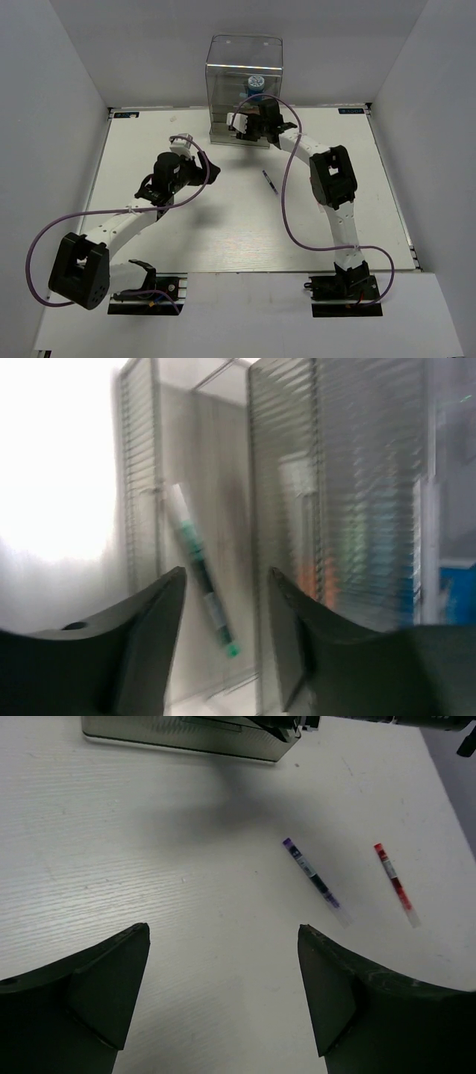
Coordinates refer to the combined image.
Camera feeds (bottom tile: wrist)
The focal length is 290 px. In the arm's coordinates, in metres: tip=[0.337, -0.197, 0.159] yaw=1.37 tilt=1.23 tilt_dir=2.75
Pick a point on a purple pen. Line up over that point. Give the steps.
Purple pen: at (316, 882)
Where the gripper would land: (156, 957)
Offset right in the picture: about 0.195 m
Offset up in the picture: about 0.104 m
Picture right, in the arm's axes = (cos(yaw), sin(yaw)) = (cos(1.37), sin(1.37)) = (0.199, 0.980)
Picture up, in the arm's axes = (-sin(yaw), cos(yaw)) = (-0.980, 0.199)
Move = offset right * picture right + offset up * picture up = 0.195 * (0.199, 0.980) + 0.104 * (-0.980, 0.199) = (-0.063, 0.212) m
New position = tip + move = (0.337, -0.197) + (-0.063, 0.212) = (0.274, 0.015) m
Length of the move = sqrt((-0.063)^2 + 0.212^2) = 0.221 m
Lined up already (within 0.02 m)? 0.221 >= 0.02, so no
